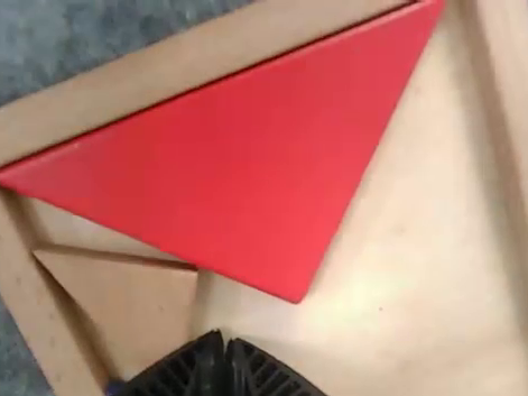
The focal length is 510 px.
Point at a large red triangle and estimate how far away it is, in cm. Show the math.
Location: (228, 178)
Endpoints: (215, 80), (302, 297)
Apparent size = sqrt((302 - 215)^2 + (297 - 80)^2) = 234 px
Real size ≈ 5.1 cm
Distance = focal length * real size / apparent size = 510 * 5.1 / 234 = 11.1 cm
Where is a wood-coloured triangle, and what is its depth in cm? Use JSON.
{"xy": [133, 309], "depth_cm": 11.9}
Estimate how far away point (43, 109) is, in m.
0.104
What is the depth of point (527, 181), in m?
0.119
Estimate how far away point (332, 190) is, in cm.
11.3
